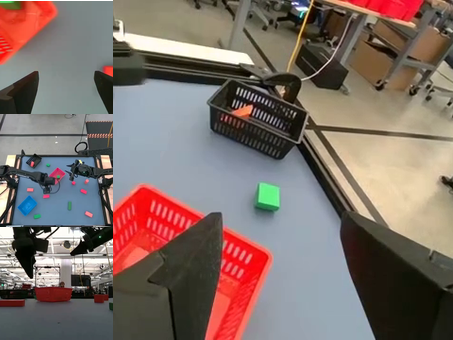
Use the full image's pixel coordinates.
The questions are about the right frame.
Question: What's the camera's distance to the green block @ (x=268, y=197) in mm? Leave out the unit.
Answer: 398

